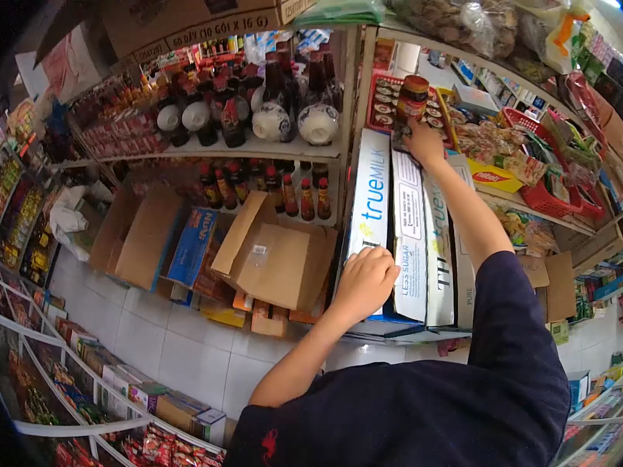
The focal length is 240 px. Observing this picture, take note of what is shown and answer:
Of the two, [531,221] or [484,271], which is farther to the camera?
[531,221]

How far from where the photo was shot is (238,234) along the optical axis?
69.2cm

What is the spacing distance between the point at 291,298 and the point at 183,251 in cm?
41.2

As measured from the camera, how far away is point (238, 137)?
65.7 cm

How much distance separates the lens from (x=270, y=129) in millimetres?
567

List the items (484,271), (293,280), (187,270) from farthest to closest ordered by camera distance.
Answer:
1. (293,280)
2. (187,270)
3. (484,271)

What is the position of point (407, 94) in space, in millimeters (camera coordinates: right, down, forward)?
(239, -361, 507)

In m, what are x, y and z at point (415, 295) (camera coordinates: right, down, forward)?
(0.152, 0.092, 0.321)

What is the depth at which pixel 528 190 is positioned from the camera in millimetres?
520

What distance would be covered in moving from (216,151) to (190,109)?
18.1cm

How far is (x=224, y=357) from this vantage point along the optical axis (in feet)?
3.871

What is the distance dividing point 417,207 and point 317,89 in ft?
1.210

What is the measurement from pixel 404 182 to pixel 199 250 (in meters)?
0.649

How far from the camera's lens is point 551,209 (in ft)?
1.615

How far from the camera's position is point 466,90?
1.969 feet

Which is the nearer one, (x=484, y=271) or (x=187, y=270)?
(x=484, y=271)

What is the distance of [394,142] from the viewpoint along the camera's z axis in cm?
45.1

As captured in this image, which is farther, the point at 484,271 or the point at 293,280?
the point at 293,280

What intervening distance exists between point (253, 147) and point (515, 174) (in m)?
0.786

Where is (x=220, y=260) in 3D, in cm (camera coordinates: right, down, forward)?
(-26.5, 7.7, 66.0)

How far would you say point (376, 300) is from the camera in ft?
0.955

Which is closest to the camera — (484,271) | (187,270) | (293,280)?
(484,271)

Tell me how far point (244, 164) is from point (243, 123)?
0.407 m
